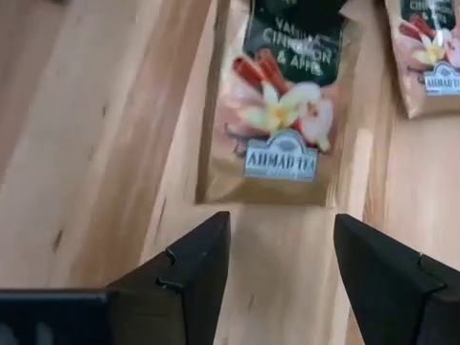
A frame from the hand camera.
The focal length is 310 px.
**Question:** For the TCP to reach the sachet at pixel (x=276, y=114), what translation is needed in the TCP frame in m?
**Answer:** left 0.005 metres, up 0.038 metres and forward 0.014 metres

